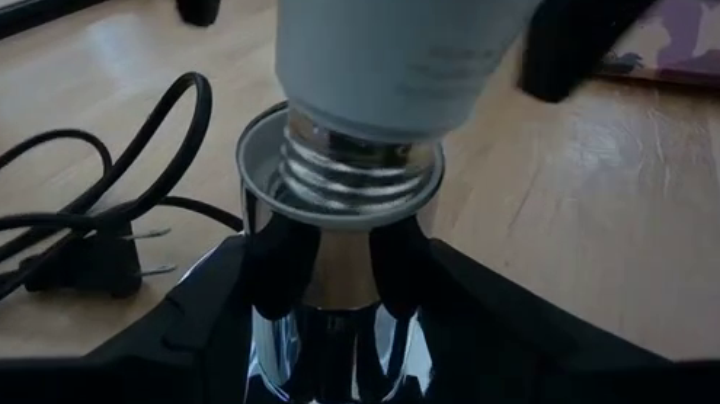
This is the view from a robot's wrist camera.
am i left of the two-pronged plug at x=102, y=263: no
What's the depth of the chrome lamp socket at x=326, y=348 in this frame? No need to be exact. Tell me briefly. Its depth is about 102 millimeters.
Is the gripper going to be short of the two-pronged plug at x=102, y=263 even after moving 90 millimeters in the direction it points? no
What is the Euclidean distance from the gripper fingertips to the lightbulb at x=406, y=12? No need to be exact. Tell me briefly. Distance is 64 millimeters.
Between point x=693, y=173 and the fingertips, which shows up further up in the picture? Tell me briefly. Point x=693, y=173 is further up in the picture.
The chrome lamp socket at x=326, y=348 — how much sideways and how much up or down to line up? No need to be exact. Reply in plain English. Needs 3 millimeters left and 14 millimeters down to point at the chrome lamp socket at x=326, y=348.
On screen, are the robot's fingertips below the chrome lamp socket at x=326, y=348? No.
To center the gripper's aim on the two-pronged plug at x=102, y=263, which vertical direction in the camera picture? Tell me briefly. Go down to aim at the two-pronged plug at x=102, y=263.
